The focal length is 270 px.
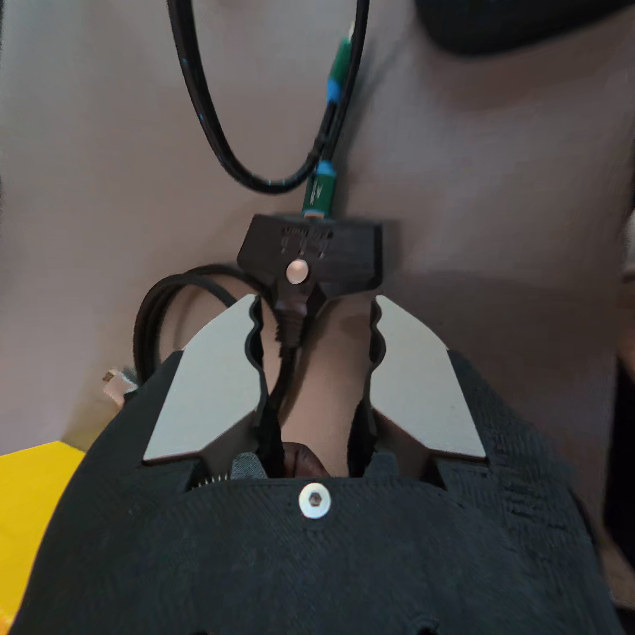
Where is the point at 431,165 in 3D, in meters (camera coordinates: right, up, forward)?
(0.070, 0.094, 0.165)

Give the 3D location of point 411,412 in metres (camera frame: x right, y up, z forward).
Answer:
(0.025, -0.025, 0.070)

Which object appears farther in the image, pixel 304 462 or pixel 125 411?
pixel 304 462

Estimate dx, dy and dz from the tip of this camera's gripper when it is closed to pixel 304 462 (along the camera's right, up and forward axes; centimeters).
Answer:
(-0.7, -9.3, 0.9)

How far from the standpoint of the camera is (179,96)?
0.224 metres

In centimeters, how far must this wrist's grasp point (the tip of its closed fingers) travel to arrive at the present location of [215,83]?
20.8

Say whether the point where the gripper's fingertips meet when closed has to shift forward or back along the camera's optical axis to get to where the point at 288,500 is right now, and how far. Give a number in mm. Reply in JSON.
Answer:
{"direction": "back", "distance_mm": 94}

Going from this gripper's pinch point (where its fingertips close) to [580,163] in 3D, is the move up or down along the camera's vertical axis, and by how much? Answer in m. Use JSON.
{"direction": "up", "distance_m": 0.073}

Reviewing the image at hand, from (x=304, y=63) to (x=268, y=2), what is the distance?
6.4 centimetres

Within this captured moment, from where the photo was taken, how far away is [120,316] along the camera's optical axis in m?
0.238

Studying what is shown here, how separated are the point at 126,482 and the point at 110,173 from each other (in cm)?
29.4

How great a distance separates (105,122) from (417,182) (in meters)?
0.289

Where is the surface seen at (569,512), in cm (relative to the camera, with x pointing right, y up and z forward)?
(4.8, -3.7, 5.1)

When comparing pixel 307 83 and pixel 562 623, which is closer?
pixel 562 623

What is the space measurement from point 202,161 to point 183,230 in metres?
0.057

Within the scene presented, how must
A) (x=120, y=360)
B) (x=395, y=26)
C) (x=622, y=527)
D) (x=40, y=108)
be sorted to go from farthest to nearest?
(x=40, y=108), (x=120, y=360), (x=395, y=26), (x=622, y=527)

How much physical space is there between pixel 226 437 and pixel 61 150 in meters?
0.365

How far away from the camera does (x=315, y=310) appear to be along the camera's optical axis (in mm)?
166

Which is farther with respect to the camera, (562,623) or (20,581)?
(20,581)

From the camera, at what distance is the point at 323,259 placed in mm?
161

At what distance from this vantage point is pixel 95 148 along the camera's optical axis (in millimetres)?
252

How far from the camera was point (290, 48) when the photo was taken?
0.196m

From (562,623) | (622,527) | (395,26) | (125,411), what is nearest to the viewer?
(562,623)

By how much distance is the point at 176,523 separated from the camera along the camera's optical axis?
0.047m

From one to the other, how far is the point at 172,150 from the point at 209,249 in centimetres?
9.5

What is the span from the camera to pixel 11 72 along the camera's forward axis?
0.293 metres

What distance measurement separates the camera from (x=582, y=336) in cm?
14.1
